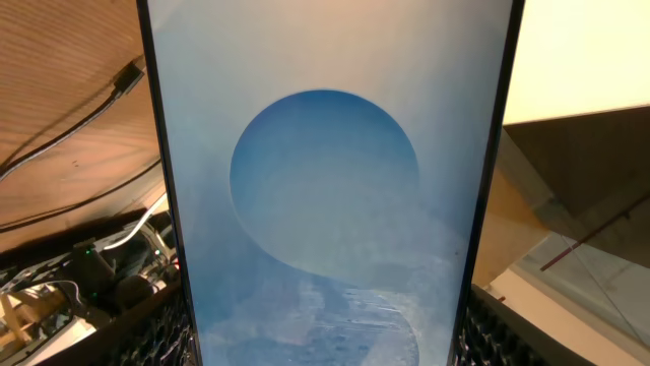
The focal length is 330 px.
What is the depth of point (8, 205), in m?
0.31
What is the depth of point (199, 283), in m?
0.08
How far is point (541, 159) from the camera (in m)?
0.92
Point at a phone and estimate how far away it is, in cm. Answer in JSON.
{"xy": [330, 98], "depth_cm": 6.8}
